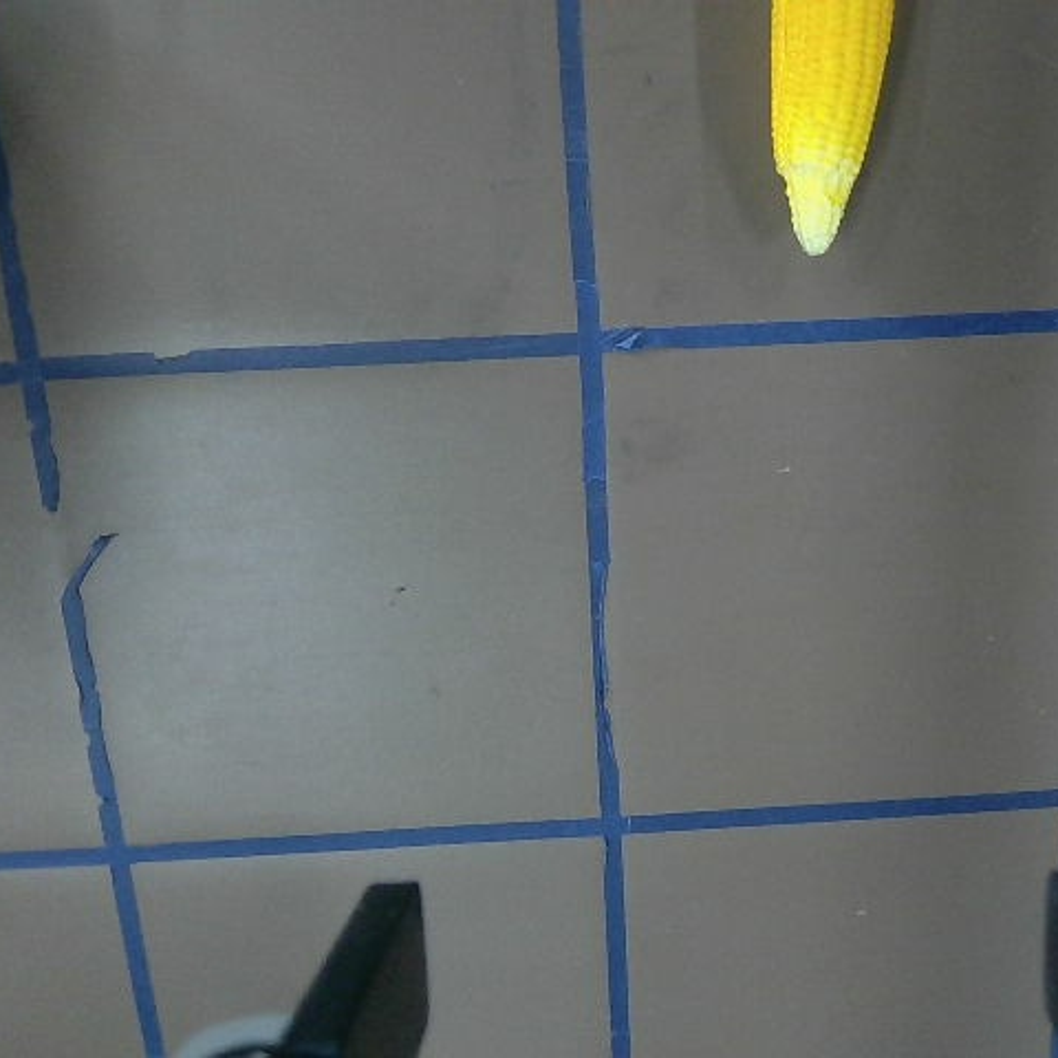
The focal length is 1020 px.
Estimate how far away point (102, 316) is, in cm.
44.4
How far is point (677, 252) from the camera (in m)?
0.448
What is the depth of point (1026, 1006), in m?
0.558
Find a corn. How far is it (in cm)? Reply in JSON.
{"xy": [827, 42], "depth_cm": 39.0}
